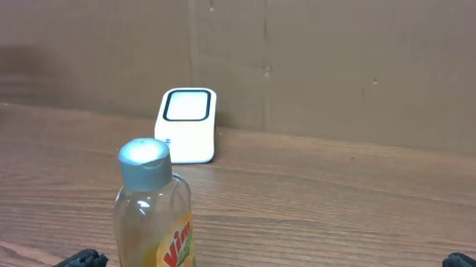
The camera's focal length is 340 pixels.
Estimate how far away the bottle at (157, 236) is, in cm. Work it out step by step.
Actual span ≈ 5.0 cm
Opposite edges: (116, 241), (193, 232)
Span in the image = √((193 - 116)² + (241 - 232)²) = 78 px
Distance = focal length · actual span / span in the image = 340 · 5.0 / 78 = 21.8 cm
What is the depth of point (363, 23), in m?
0.54
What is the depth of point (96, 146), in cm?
57.1
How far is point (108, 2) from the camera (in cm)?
62.5
